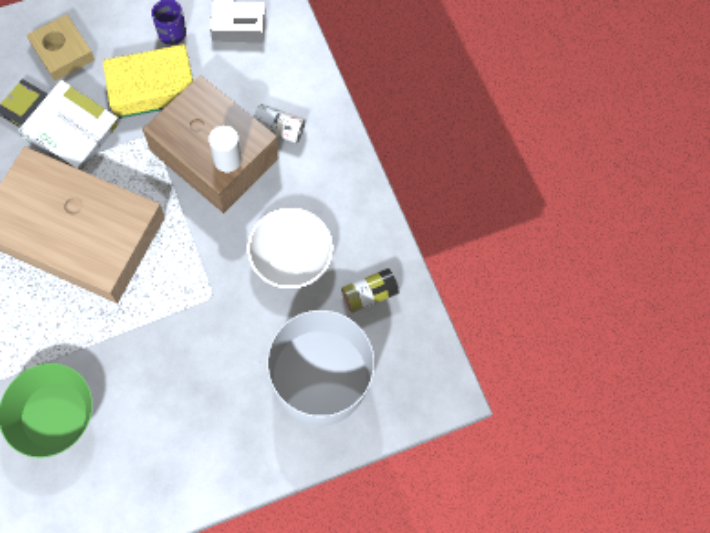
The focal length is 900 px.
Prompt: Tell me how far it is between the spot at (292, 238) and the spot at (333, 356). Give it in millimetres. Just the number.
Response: 155

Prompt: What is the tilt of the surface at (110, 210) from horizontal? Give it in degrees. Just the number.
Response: 0

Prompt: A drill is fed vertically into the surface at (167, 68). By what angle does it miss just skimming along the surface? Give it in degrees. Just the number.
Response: 90

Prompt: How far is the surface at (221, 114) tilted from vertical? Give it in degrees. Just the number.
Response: 90

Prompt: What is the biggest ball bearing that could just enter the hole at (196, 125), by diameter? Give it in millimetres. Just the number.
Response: 18

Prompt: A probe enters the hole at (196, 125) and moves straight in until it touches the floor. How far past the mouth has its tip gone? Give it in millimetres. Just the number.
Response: 4

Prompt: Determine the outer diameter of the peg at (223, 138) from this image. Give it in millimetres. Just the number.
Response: 33

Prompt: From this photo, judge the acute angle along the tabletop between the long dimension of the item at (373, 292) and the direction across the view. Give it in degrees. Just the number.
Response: 24

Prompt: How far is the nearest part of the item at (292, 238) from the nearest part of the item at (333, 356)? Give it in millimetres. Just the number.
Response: 46

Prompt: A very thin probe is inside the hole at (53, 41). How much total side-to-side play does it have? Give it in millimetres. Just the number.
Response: 30

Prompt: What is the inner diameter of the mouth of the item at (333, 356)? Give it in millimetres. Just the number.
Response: 112

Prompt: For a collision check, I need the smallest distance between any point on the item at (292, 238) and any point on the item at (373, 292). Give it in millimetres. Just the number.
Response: 27

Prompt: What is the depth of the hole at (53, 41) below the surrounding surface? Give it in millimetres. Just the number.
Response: 18

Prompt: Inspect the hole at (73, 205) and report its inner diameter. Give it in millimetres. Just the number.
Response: 22

